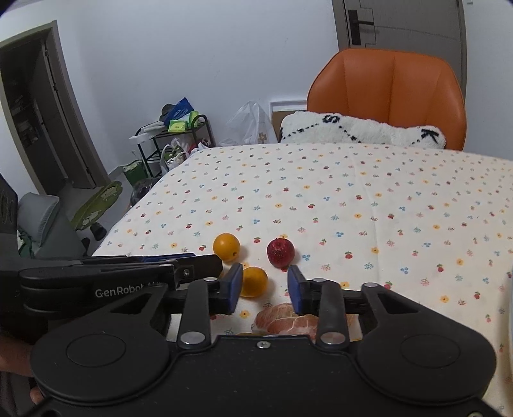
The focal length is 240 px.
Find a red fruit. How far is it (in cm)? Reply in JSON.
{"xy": [280, 251], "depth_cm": 19.9}
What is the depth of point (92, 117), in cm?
193.5
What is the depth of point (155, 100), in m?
1.73
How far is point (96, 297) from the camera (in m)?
0.08
